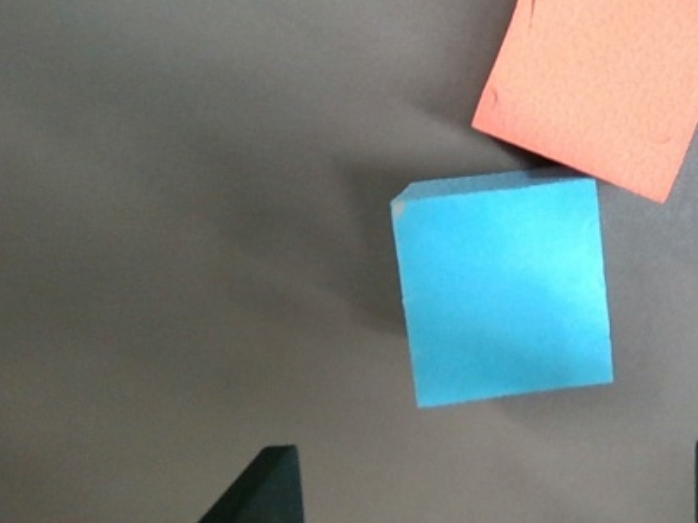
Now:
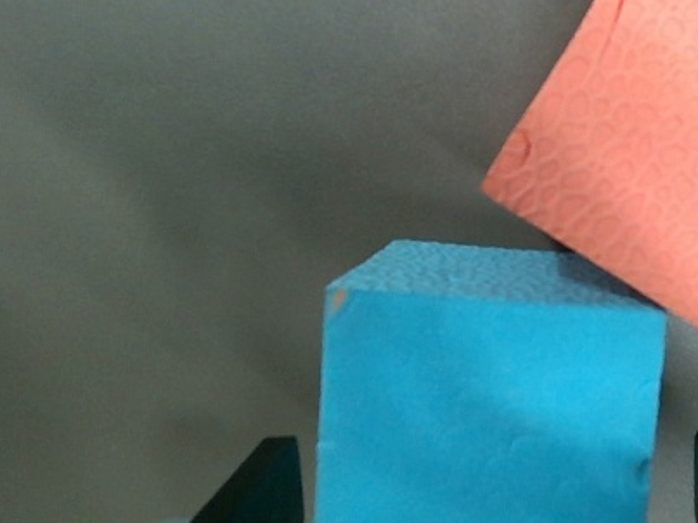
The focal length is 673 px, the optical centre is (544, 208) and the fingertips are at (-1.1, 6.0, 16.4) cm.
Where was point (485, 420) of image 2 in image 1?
[501, 264]
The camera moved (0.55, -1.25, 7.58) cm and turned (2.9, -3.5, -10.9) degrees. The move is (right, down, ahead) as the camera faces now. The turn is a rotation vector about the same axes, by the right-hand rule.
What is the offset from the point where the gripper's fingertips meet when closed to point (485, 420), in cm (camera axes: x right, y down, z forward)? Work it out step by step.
In image 1: (501, 264)
Lens distortion: small
With the camera's turn undone = (501, 264) rotated by (-2.9, 3.5, 10.9) degrees = (529, 293)
Shift in y = 293 - 420 = -127 px
Pixels from centre = 293 - 208 = 85 px
Depth = (focal length · move down - pixels from centre · move ahead) / shift = (673 · (-1.25) - 85 · 7.58) / (-127) = (-841.25 - 644.3) / (-127) = -1485.55 / (-127) = 11.7 cm
Right of the camera = (x - centre x) · depth / focal length = (485 - 544) · 11.7 / 673 = -1.0 cm
Down from the camera = (y - centre y) · depth / focal length = (420 - 208) · 11.7 / 673 = 3.7 cm
Offset = (right, down, depth) - fingertips = (-1.0, 3.7, 11.7) - (-1.1, 6.0, 16.4) = (0.1, -2.3, -4.7) cm
Between the fingers? no
